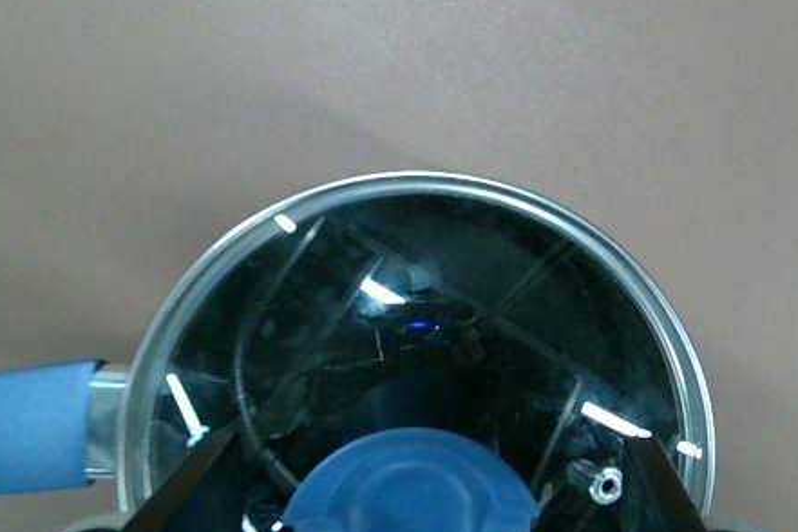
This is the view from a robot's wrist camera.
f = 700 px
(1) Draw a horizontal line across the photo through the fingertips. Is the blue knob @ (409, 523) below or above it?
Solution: Below
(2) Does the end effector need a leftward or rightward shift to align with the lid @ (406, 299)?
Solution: Left
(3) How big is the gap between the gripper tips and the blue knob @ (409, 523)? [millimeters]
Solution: About 16 millimeters
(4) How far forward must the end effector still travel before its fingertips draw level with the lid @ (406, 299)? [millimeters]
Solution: About 48 millimeters
